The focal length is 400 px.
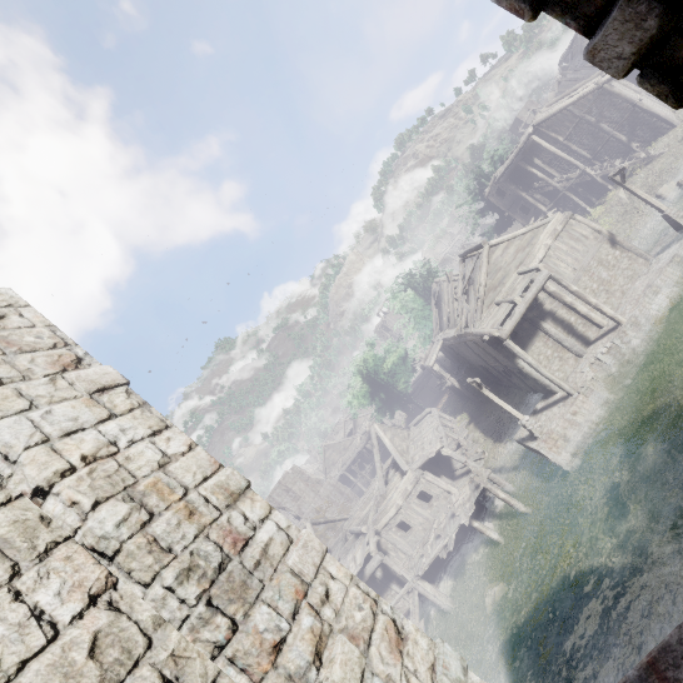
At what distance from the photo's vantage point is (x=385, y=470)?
108 ft

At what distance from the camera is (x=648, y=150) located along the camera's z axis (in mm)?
29706

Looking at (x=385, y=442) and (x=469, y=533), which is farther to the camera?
(x=385, y=442)

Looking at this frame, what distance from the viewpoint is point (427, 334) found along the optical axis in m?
42.9

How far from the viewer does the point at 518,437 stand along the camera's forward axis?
23.2 m

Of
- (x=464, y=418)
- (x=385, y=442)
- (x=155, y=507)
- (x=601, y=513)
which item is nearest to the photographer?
(x=155, y=507)

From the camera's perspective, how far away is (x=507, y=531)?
21258mm

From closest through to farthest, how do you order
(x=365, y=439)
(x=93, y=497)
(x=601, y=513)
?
(x=93, y=497) < (x=601, y=513) < (x=365, y=439)

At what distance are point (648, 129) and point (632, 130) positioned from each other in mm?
1091

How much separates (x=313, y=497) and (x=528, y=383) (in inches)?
1041

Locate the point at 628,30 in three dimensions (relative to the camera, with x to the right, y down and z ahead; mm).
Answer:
(1877, -2026, 2505)

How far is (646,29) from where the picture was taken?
7.93ft

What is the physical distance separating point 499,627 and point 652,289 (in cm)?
1805

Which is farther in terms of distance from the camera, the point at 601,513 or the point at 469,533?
the point at 469,533

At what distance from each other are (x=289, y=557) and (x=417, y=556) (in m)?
23.7

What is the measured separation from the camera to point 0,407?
3.20m

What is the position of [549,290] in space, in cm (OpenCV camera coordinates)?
(1238, -299, 2304)

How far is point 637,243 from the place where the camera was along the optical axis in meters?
26.2

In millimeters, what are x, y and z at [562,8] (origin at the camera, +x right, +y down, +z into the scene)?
(1588, -2388, 2779)

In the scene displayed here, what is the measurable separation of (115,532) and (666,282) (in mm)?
25505

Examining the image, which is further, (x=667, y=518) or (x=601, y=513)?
(x=601, y=513)

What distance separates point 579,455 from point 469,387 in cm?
1936

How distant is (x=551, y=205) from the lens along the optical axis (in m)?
36.0
